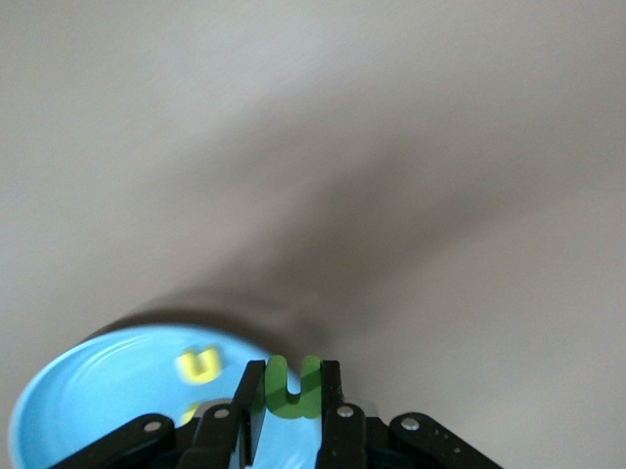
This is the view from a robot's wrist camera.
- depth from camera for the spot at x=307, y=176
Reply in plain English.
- The spot at x=307, y=176 sits about 21.9 centimetres away.
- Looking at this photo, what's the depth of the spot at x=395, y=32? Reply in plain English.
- 19.7 centimetres from the camera.
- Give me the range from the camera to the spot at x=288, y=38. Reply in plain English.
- 19.5 centimetres.
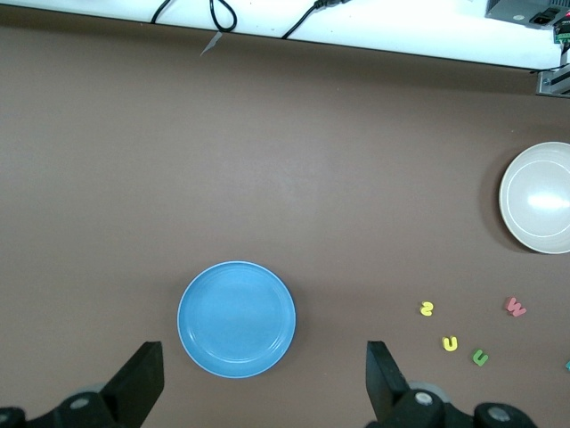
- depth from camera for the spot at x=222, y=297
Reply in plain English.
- The spot at x=222, y=297 sits about 59.8 centimetres away.
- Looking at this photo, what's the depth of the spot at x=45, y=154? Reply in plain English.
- 59.3 centimetres from the camera.
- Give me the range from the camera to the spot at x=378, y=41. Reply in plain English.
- 59.5 centimetres.
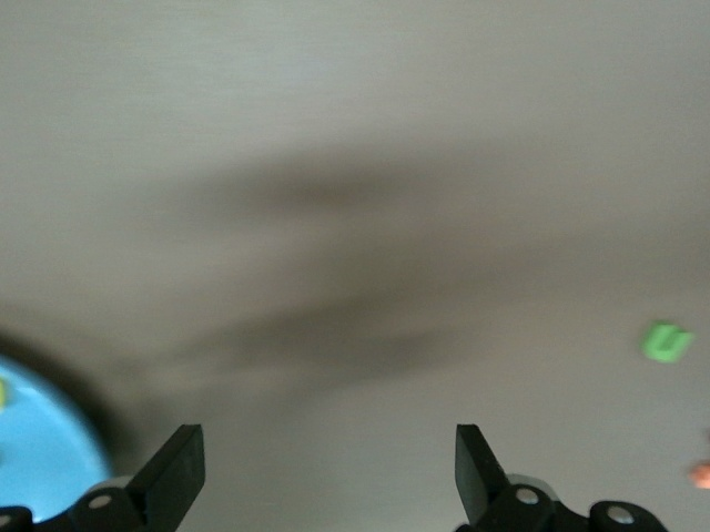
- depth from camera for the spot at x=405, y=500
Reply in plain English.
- The spot at x=405, y=500 sits about 29.6 centimetres away.
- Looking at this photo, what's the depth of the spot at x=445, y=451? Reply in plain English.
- 28.6 centimetres from the camera.
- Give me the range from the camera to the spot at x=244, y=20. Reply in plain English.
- 19.0 centimetres.
